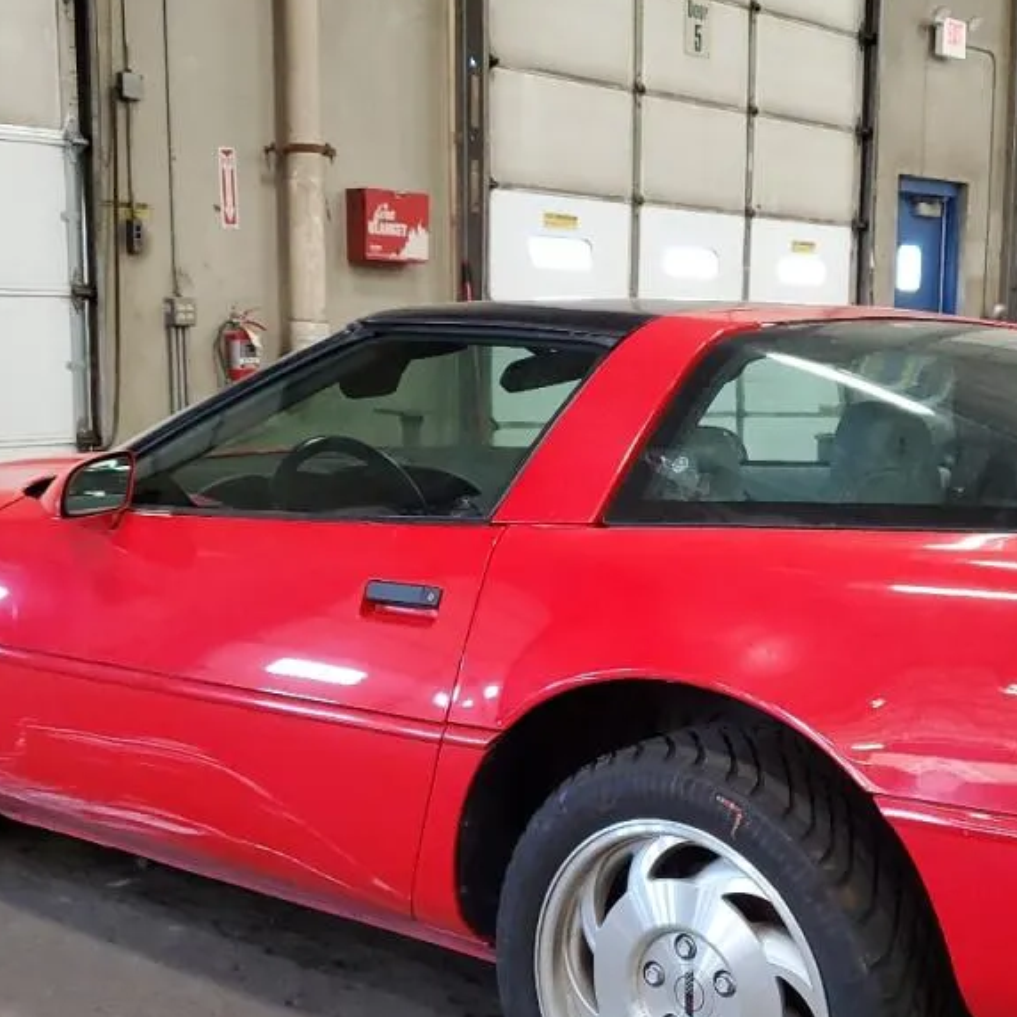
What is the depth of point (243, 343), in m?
8.383
